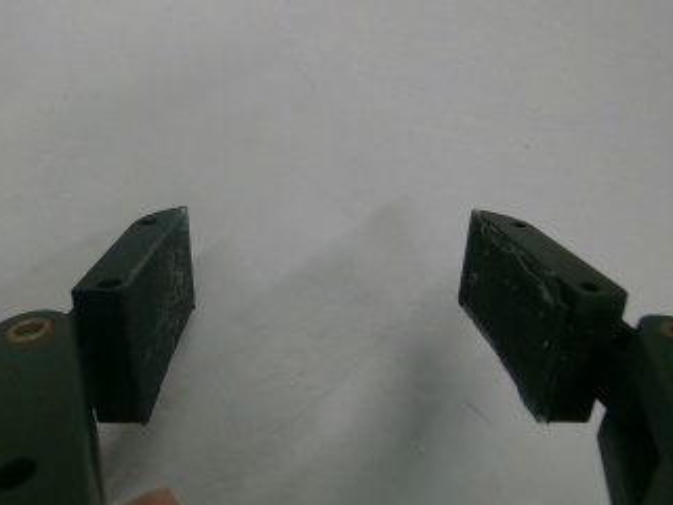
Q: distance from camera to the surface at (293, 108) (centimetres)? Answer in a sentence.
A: From where the picture was taken, the surface at (293, 108) is about 13.5 centimetres away.
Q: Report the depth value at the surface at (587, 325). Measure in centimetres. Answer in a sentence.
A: From where the picture was taken, the surface at (587, 325) is about 7.4 centimetres away.
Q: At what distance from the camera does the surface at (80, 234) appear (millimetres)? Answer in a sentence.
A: The camera is separated from the surface at (80, 234) by 104 millimetres.
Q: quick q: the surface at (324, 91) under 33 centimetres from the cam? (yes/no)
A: Yes.
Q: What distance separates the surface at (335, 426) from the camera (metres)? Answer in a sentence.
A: The surface at (335, 426) is at a depth of 0.103 metres.
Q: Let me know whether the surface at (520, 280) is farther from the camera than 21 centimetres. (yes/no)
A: No.
